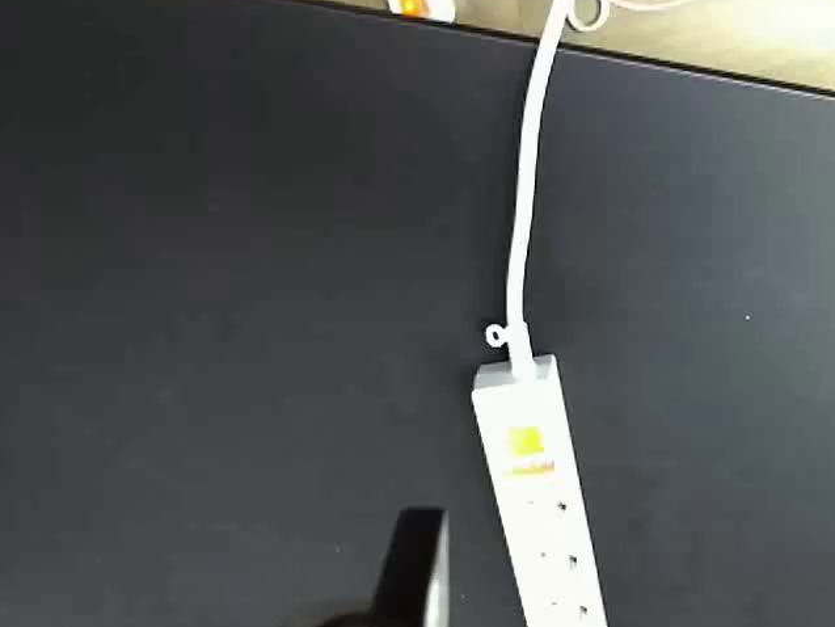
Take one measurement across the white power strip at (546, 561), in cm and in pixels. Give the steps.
True span ≈ 5.4 cm
Edges: (513, 568), (592, 552)
Apparent span = sqrt((592 - 513)^2 + (568 - 552)^2) = 81 px
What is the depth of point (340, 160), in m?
0.540
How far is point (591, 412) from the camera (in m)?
0.608
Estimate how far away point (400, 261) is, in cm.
56.6
